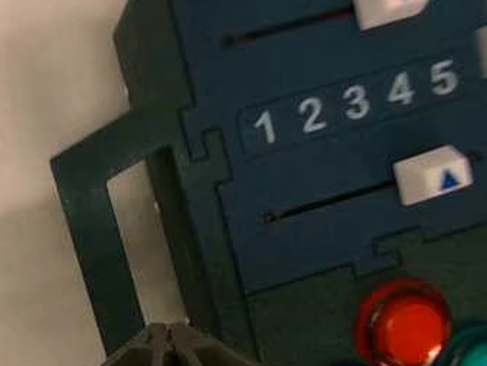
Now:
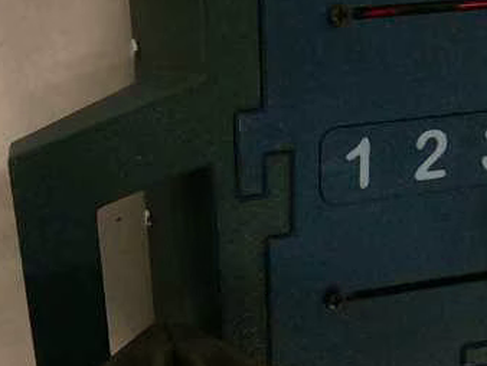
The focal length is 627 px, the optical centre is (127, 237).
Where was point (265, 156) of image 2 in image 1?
[203, 133]
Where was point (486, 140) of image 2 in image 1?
[346, 99]
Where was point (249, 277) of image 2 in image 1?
[210, 211]
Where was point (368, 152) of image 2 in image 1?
[269, 119]
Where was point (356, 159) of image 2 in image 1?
[262, 125]
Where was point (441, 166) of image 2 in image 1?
[320, 120]
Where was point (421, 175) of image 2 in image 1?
[308, 128]
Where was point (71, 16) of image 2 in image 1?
[80, 82]
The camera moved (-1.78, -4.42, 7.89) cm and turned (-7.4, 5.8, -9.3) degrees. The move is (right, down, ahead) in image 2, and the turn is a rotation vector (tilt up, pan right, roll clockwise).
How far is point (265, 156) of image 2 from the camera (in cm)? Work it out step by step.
In image 1: (203, 133)
Lens distortion: small
Corrected for the turn = (203, 133) rotated by (7.4, -5.8, 9.3) degrees = (163, 58)
Parallax in x = 163 − 265 = -102 px
Pixels from centre = 163 − 127 = 36 px
Depth = (focal length × move right − pixels from centre × move ahead) ÷ parallax = (627 × (-1.78) − 36 × 7.89) ÷ (-102) = (-1116.06 − 284.04) ÷ (-102) = -1400.1 ÷ (-102) = 13.7 cm
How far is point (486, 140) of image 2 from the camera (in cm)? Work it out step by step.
In image 1: (346, 99)
Lens distortion: small
Corrected for the turn = (346, 99) rotated by (7.4, -5.8, 9.3) degrees = (309, 50)
Parallax in x = 309 − 486 = -177 px
Pixels from centre = 309 − 127 = 182 px
Depth = (focal length × move right − pixels from centre × move ahead) ÷ parallax = (627 × (-1.78) − 182 × 7.89) ÷ (-177) = (-1116.06 − 1435.98) ÷ (-177) = -2552.04 ÷ (-177) = 14.4 cm
